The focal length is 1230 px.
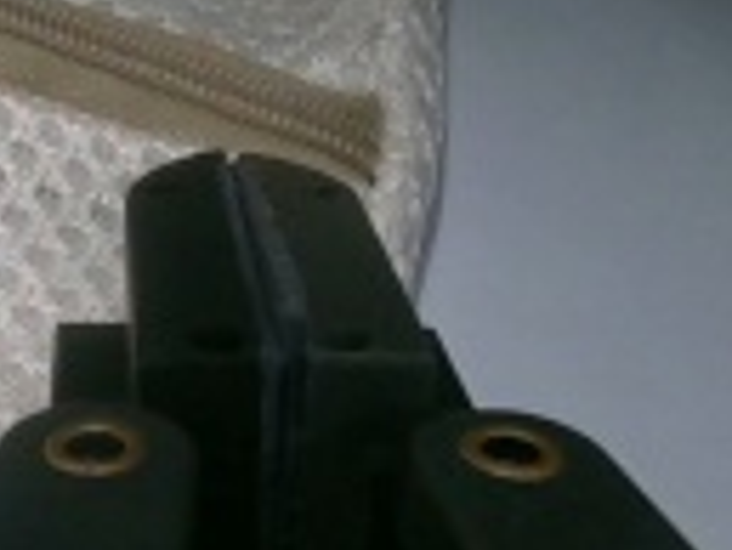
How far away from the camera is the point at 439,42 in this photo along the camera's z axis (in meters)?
0.131

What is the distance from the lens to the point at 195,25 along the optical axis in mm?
124

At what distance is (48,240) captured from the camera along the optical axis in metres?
0.101

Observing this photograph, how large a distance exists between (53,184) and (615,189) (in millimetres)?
58

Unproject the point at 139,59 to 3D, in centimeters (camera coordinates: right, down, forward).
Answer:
(-2.2, -2.1, 11.8)

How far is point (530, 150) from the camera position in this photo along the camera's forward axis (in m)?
0.132

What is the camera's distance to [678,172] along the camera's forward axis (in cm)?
13.5

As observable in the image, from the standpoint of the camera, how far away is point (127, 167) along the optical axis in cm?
11.1

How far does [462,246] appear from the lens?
124 mm

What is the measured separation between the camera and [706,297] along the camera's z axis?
128 mm

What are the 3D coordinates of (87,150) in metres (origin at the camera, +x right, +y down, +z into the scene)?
(-0.026, -0.012, 0.111)

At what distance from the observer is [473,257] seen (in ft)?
0.404

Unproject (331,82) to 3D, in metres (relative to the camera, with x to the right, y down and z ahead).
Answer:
(-0.004, -0.019, 0.123)
